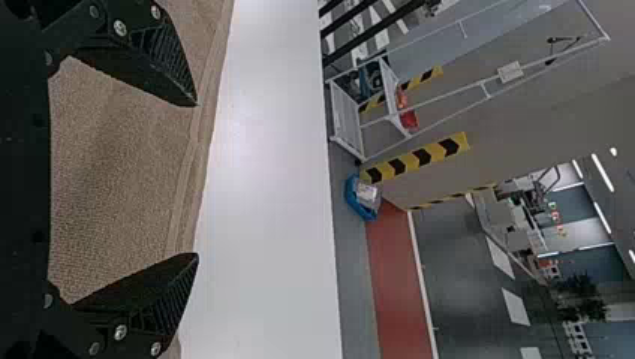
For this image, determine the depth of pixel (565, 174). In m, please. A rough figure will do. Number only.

10.7

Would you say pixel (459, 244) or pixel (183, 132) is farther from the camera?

pixel (459, 244)

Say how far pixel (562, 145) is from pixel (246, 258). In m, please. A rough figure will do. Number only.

2.5

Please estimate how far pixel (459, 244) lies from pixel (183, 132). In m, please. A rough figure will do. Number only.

4.5

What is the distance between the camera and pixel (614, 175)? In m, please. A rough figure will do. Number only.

7.5

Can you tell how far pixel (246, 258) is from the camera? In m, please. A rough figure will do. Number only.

0.3

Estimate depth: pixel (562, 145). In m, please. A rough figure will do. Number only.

2.1

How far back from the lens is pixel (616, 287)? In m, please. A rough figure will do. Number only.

10.8

